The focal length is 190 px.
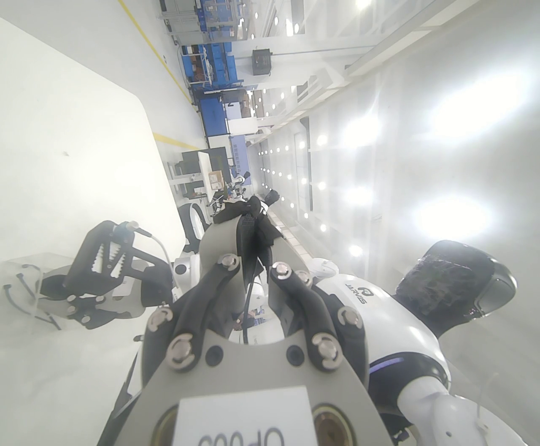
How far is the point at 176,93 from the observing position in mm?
3792

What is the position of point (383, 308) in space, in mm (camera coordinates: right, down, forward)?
(286, 200, 435)

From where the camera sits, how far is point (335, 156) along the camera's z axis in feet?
16.70

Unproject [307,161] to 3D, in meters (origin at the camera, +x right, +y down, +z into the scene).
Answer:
(1.585, -1.994, 6.250)

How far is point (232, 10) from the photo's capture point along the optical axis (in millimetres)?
3875

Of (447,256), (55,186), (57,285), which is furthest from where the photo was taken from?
(447,256)

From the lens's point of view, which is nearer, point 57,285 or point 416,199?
point 57,285

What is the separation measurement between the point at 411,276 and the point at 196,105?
640.1 cm

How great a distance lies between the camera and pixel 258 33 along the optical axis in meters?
4.54

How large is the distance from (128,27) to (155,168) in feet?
9.33

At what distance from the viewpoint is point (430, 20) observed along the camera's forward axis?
259.5 centimetres

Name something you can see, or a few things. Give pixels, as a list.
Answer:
- box (25, 270)

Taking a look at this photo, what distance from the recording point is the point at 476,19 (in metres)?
2.30

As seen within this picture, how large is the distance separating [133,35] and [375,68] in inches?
165.18

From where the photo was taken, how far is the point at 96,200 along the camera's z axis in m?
0.38

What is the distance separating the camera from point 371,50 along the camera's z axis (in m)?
3.70

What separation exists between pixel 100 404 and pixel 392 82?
499.0 centimetres

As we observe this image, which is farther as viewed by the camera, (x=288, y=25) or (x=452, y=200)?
(x=288, y=25)
